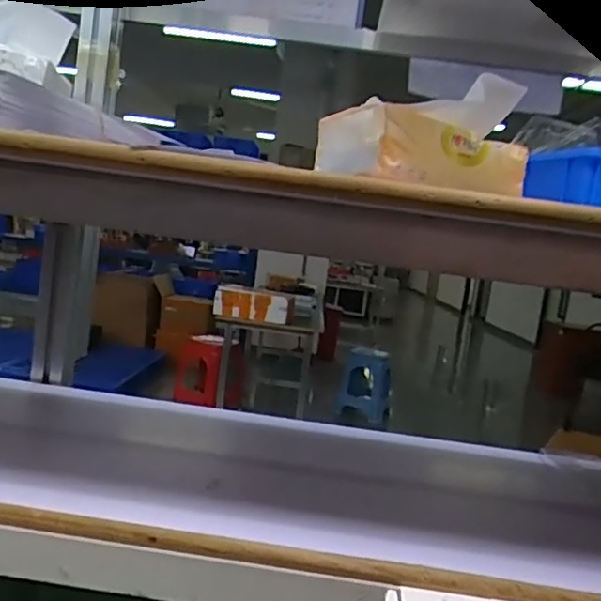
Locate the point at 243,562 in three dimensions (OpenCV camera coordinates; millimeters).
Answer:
(-42, 194, 425)

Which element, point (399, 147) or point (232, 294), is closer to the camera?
point (399, 147)

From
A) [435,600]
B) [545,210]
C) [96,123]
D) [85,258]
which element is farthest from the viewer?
[85,258]

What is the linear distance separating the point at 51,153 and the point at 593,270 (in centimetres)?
39.1

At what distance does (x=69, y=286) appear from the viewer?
2.379ft

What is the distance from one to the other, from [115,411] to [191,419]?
0.311 feet

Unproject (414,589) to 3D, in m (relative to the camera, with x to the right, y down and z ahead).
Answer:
(0.082, 0.208, 0.414)

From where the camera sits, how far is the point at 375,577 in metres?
0.420

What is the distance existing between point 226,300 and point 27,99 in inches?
98.47

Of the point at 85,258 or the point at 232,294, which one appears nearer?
the point at 85,258

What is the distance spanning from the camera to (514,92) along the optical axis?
413 millimetres

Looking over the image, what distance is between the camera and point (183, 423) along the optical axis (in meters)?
0.721

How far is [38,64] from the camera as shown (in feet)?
2.012

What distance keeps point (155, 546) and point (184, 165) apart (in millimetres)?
276

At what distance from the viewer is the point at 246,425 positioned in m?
0.717

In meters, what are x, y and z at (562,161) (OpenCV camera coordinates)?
(0.232, -0.122, 0.507)

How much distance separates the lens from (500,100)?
16.39 inches

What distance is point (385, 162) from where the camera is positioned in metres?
0.373

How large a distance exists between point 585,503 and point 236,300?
237.8 centimetres

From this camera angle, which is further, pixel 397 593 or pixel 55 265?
pixel 55 265

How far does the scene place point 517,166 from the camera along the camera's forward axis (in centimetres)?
41.6

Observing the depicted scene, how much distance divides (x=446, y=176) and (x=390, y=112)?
0.195 feet

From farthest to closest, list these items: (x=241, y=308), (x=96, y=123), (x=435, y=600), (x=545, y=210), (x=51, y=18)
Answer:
(x=241, y=308) → (x=51, y=18) → (x=96, y=123) → (x=435, y=600) → (x=545, y=210)
